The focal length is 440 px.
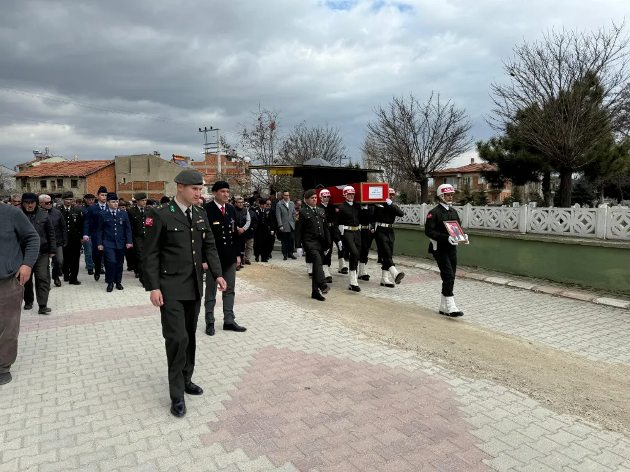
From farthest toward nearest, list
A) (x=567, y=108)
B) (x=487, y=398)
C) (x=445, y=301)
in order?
(x=567, y=108) > (x=445, y=301) > (x=487, y=398)

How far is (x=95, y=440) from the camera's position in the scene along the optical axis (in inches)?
128

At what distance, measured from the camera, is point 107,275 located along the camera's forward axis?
9109 mm

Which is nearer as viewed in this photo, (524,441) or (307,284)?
(524,441)

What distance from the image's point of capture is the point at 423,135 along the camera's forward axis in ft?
63.4

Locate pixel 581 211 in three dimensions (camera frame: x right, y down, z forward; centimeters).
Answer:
(566, -53, 927)

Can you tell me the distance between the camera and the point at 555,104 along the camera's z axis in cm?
1218

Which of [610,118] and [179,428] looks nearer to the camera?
[179,428]

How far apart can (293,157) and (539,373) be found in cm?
2295

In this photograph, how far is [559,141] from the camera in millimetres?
12367

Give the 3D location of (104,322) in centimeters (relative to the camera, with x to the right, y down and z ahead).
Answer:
(-318, 131, 659)

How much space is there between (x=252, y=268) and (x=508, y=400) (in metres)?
8.70

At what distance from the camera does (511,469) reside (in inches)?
114

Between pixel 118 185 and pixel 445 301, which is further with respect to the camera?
pixel 118 185

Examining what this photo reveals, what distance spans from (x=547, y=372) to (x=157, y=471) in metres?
3.96

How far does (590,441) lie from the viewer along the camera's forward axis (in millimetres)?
3289

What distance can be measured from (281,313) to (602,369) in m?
4.36

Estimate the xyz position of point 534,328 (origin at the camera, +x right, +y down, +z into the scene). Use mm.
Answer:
(3263, 1381, 6492)

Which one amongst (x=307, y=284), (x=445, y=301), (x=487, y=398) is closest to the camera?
(x=487, y=398)

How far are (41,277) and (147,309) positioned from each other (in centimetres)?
170

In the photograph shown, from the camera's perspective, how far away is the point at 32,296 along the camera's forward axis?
7684 millimetres

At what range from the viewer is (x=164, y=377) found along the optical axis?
448cm

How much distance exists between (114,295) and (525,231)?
30.1 feet
